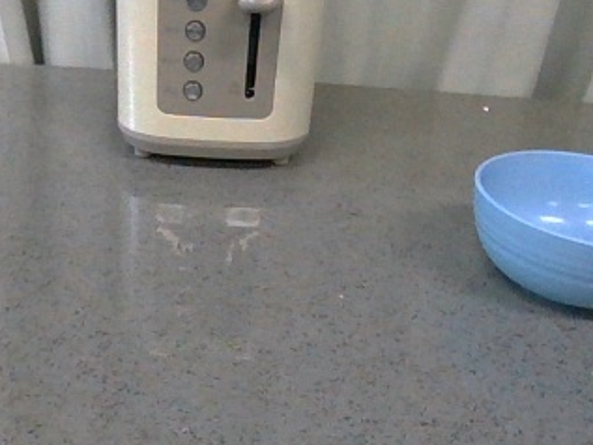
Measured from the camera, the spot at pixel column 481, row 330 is forty-one centimetres away.
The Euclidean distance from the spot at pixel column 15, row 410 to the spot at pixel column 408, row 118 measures fifty-three centimetres.
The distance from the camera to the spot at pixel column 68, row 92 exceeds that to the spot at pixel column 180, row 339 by thirty-six centimetres.
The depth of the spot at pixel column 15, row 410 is thirty-one centimetres.
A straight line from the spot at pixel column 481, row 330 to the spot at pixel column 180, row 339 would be sixteen centimetres long.
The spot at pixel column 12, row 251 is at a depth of forty-four centimetres.
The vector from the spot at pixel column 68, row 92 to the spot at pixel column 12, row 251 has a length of thirty-three centimetres.
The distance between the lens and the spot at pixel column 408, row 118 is seventy-five centimetres.
